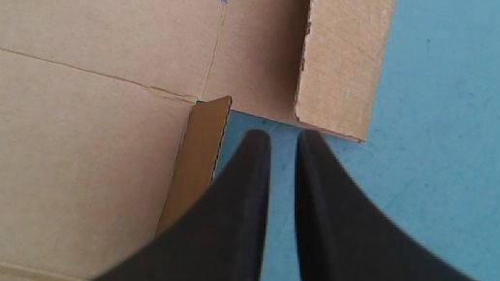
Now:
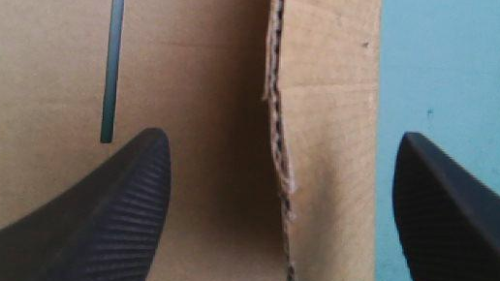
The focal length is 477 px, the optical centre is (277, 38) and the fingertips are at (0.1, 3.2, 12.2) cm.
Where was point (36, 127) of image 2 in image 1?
out of view
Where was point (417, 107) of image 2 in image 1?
[420, 35]
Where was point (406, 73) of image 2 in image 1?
[416, 11]
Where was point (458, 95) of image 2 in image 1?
[453, 35]
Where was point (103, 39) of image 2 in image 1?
out of view
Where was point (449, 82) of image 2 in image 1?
[447, 25]
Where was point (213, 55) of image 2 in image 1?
out of view
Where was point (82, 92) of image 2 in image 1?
out of view
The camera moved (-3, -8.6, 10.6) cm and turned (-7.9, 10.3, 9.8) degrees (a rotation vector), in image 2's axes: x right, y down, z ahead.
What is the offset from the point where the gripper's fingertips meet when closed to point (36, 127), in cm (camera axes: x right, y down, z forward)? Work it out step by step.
Match in image 1: out of view, so can't triangulate
Estimated depth ≈ 15.8 cm
Right of the camera = (x - centre x) · depth / focal length = (36 - 277) · 15.8 / 477 = -8.0 cm
Down from the camera = (y - centre y) · depth / focal length = (127 - 38) · 15.8 / 477 = 2.9 cm
From the fingertips = (right, down, depth) - fingertips = (-8.0, 2.9, 15.8) - (0.1, 3.2, 12.2) = (-8.1, -0.3, 3.6) cm
Would the fingertips close on that exact spot? no
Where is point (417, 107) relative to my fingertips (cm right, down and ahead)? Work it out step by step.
Match in image 1: (420, 35)
Lens distortion: small
Corrected for the turn = (420, 35) rotated by (7.9, -10.3, -9.8) degrees = (324, -46)
Disparity in y = -46 - 107 = -153 px
Pixels from centre = -46 - 38 = -84 px
Depth = (focal length · move down - pixels from centre · move ahead) / disparity = (477 · (-8.6) - (-84) · 10.6) / (-153) = (-4102.2 - (-890.4)) / (-153) = -3211.8 / (-153) = 21.0 cm
Right of the camera = (x - centre x) · depth / focal length = (417 - 277) · 21.0 / 477 = 6.2 cm
Down from the camera = (y - centre y) · depth / focal length = (107 - 38) · 21.0 / 477 = 3.0 cm
From the fingertips = (right, down, depth) - fingertips = (6.2, 3.0, 21.0) - (0.1, 3.2, 12.2) = (6.1, -0.2, 8.8) cm
Would the fingertips close on that exact spot? no
